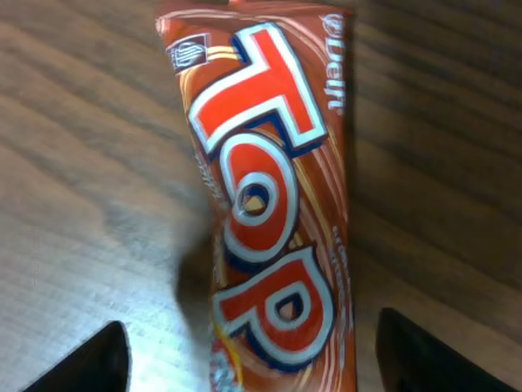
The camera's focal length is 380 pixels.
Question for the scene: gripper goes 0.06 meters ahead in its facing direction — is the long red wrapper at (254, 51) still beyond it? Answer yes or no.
no
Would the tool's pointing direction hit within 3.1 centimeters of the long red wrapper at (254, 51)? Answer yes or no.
no
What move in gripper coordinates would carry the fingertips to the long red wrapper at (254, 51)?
right: 0.003 meters, then up: 0.068 meters, then forward: 0.028 meters
